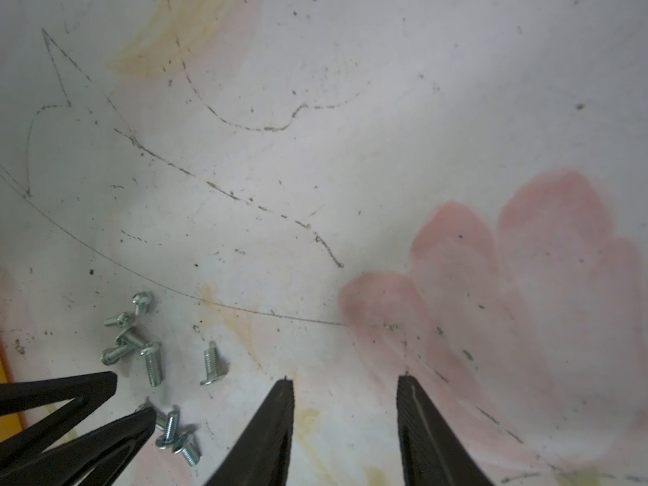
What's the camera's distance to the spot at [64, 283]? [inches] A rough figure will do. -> 8
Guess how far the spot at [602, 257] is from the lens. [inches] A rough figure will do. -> 3
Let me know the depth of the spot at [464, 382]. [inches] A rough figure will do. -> 4
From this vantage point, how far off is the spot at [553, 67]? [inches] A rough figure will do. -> 3
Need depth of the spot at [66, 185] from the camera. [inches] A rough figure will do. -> 8
